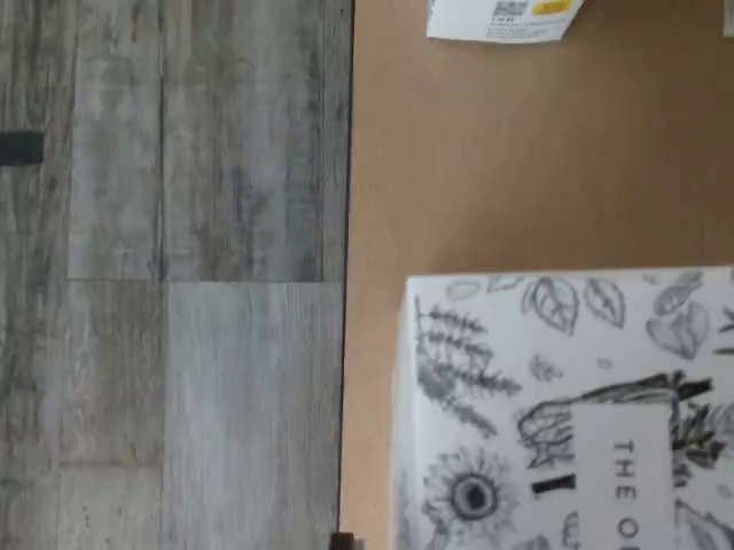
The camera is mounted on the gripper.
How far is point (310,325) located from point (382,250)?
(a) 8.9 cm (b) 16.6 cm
a
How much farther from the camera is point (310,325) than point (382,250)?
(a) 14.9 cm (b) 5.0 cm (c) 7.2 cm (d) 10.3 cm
c
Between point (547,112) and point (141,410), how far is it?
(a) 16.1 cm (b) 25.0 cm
b
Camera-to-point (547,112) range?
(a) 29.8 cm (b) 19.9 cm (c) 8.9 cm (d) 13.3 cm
a
